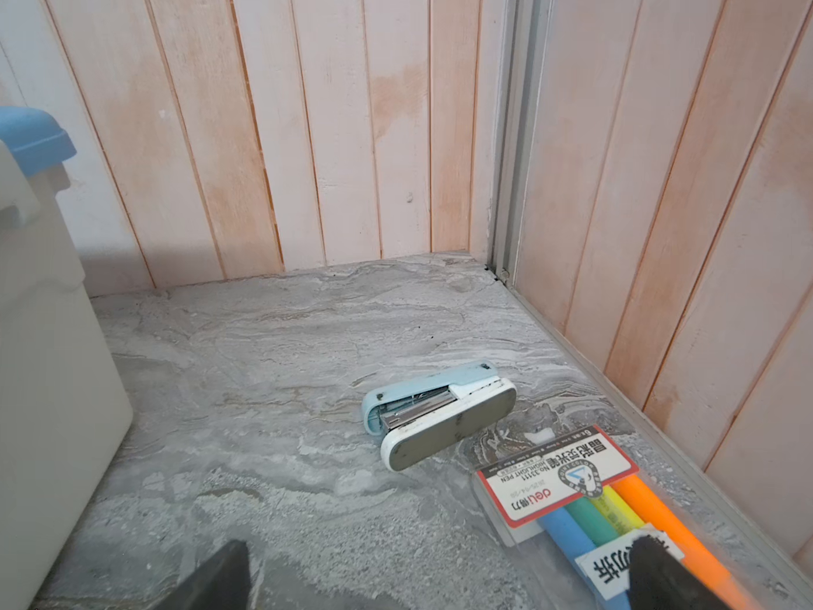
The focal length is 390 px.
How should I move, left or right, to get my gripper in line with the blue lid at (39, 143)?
The blue lid at (39, 143)? left.
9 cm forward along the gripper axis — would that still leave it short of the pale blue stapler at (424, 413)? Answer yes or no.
yes
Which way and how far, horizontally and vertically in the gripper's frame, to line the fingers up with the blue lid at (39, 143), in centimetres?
It's 18.3 cm left and 8.2 cm up in the gripper's frame.
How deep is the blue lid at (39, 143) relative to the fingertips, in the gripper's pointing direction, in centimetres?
Something like 14.1 cm.
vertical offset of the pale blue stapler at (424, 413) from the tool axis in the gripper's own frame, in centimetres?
Shift 7.1 cm down.
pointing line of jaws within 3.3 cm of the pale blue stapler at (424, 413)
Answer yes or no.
no
